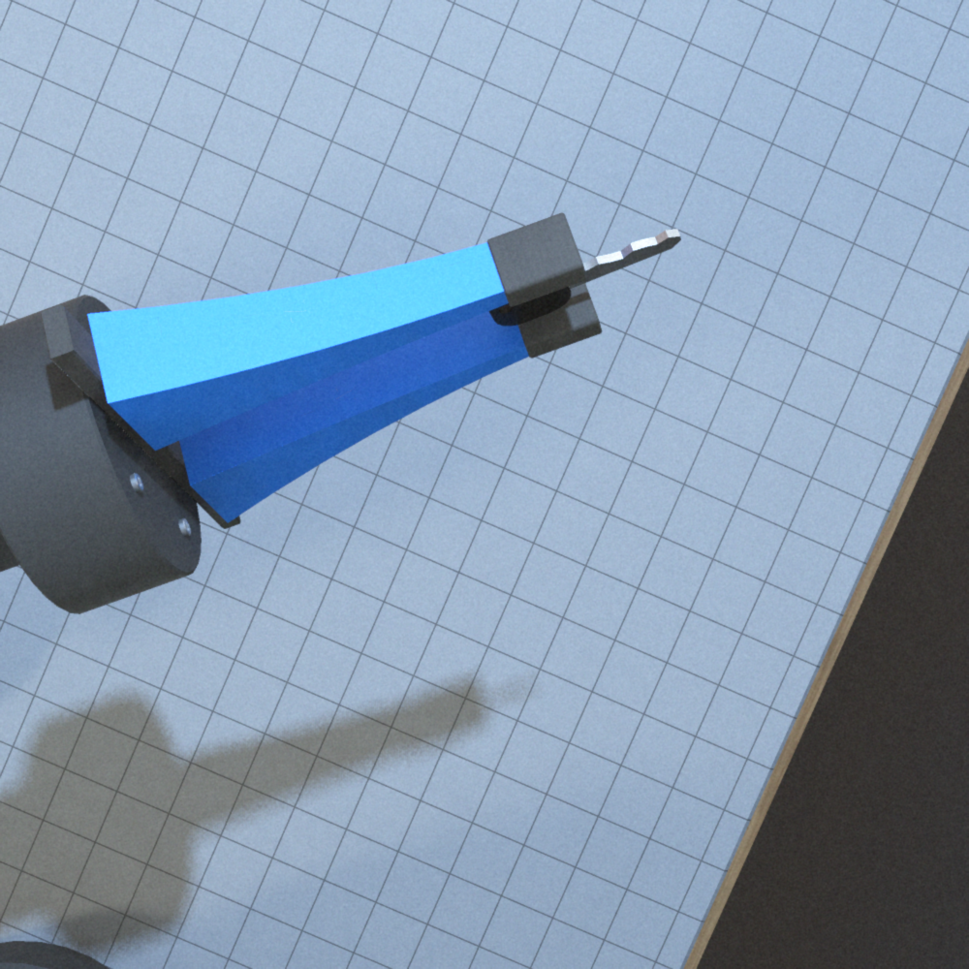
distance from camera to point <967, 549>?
Maybe 1289 mm.
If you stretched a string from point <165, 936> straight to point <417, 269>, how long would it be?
~420 mm
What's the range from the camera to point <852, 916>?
1193 mm or so.
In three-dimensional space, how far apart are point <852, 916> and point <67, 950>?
Looks like 658 mm.
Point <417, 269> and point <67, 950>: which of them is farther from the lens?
Point <67, 950> sits farther back.
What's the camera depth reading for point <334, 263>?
It's 710 mm away.
